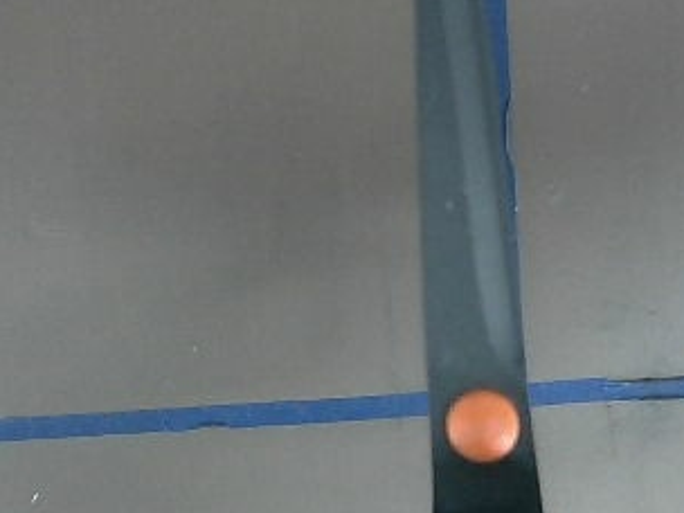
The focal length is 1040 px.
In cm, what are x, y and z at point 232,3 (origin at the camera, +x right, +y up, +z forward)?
(-4.3, 10.0, 42.1)

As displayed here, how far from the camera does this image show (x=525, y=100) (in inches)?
16.35

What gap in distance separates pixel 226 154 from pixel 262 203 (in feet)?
0.080

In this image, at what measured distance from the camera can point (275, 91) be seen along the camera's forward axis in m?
0.422

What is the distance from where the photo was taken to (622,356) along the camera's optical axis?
0.418 m

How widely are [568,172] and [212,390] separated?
0.558 ft

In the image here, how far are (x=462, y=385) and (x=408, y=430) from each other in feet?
0.927

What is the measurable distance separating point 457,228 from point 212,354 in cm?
29.3

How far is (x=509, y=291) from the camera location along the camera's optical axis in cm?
14.9

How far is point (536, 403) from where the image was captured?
1.383ft

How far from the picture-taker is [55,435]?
43.8cm

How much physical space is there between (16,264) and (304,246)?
0.118 meters

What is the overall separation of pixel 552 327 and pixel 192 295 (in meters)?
0.148

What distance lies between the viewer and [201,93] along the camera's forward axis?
16.70 inches

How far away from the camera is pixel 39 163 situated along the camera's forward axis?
43.0 cm

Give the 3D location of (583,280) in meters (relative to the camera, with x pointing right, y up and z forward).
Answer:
(0.098, -0.010, 0.418)

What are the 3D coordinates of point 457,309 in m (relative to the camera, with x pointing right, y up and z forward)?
(0.017, -0.008, 0.149)

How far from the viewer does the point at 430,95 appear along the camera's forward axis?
0.492 feet
